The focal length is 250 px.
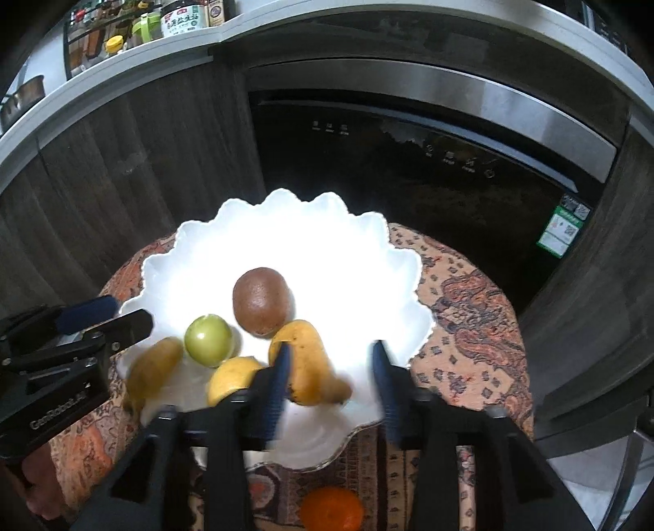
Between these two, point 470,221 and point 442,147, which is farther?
point 470,221

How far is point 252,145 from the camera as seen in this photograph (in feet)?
1.567

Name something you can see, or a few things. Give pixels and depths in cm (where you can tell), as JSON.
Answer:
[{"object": "orange", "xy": [331, 509]}, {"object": "yellow lemon", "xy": [233, 378], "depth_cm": 16.1}, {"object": "mango", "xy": [305, 360], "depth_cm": 18.6}]

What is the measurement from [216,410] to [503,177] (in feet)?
1.119

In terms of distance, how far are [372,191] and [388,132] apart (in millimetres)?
110

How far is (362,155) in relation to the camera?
0.350 m

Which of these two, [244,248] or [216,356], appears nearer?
[216,356]

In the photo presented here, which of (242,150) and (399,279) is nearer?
(399,279)

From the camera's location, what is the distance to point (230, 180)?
51.9 cm

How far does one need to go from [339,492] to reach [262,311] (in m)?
0.160

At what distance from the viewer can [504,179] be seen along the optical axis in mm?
235

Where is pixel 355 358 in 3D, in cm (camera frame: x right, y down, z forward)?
(2.2, 6.7, 21.4)

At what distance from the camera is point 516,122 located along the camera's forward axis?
0.579 feet

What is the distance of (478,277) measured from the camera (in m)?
0.278

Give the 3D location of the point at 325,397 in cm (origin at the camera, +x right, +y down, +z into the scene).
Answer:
(-0.3, 9.0, 18.1)

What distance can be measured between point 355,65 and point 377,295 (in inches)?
11.83

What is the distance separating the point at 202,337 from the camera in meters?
0.191

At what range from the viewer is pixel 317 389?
0.175 m
